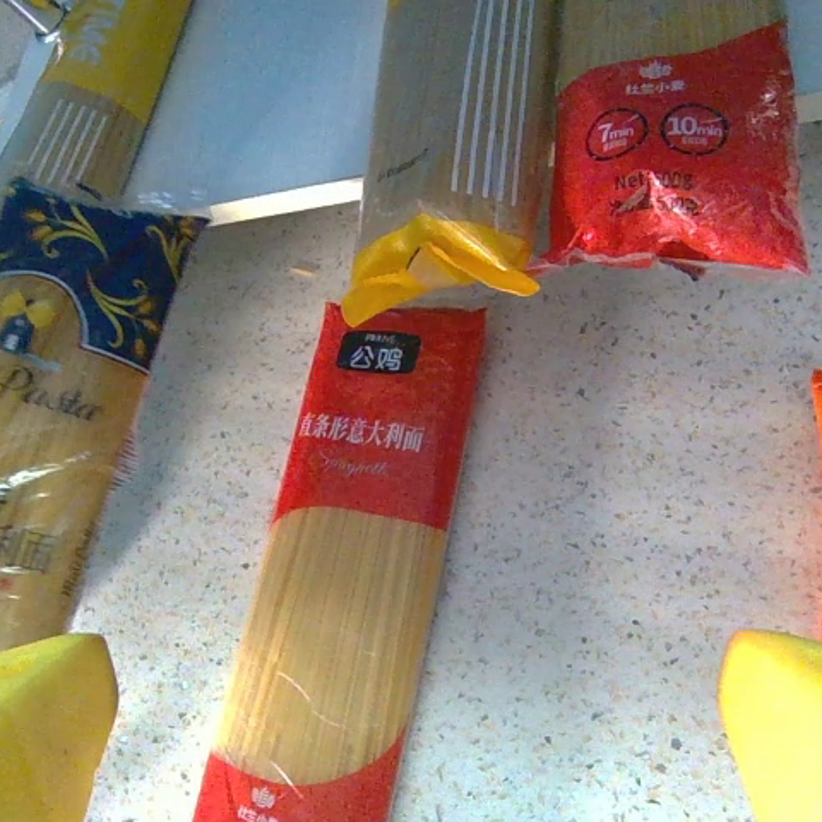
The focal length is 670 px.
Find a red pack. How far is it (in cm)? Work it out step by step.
Location: (673, 146)
Edge pixels: (555, 165), (793, 148)
Size in the image = sqrt((793 - 555)**2 + (165 - 148)**2) = 239 px
Actual size ~ 7.5 cm
Depth = focal length * actual size / size in the image = 670 * 7.5 / 239 = 21.0 cm
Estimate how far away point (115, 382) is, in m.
0.25
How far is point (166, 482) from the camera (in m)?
0.36
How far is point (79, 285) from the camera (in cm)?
25.1
